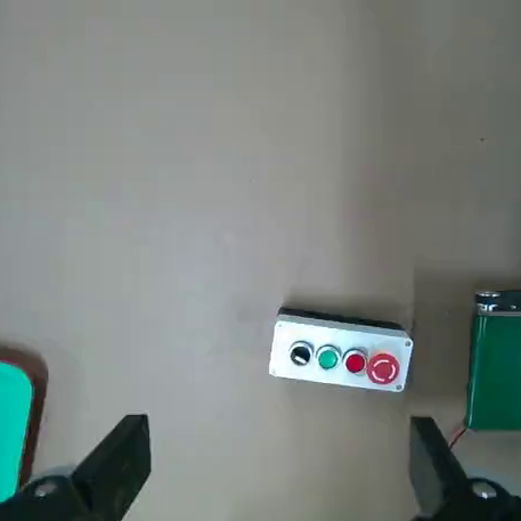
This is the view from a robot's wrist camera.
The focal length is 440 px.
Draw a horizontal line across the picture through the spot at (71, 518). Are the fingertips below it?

No.

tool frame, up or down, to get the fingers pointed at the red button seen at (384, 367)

Move the gripper down.

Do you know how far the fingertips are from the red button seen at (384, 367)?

I estimate 38.4 centimetres.

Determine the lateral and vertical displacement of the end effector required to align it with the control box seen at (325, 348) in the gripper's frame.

It's 2.5 centimetres right and 7.9 centimetres down.

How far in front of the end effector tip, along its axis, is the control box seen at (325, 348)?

37.0 centimetres along the approach axis.

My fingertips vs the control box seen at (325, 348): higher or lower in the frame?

The fingertips are lower in the frame.

